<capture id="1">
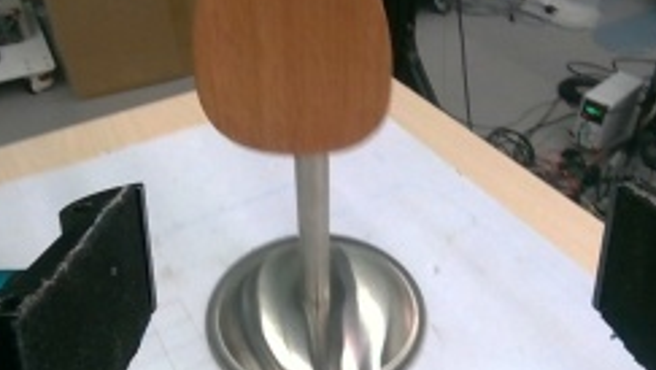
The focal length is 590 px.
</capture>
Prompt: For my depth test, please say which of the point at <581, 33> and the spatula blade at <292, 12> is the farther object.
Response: point at <581, 33>

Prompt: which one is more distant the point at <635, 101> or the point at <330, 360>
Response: point at <635, 101>

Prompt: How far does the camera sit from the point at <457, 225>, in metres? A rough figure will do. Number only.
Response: 0.47

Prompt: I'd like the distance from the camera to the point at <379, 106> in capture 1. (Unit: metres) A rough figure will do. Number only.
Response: 0.23

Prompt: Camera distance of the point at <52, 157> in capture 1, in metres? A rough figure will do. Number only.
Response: 0.56

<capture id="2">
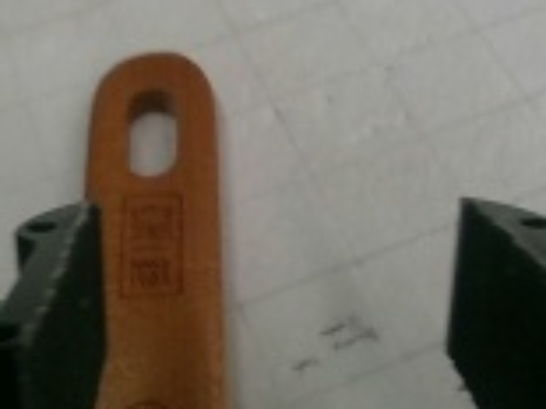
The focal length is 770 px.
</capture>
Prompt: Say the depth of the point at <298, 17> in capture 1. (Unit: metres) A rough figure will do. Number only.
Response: 0.21

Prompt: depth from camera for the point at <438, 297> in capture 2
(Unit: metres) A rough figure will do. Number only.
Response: 0.14

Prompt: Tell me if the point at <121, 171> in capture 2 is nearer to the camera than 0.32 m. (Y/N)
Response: Y

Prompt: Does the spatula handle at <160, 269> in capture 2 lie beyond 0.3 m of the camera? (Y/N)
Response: N

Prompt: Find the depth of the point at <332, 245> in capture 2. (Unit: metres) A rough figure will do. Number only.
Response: 0.14

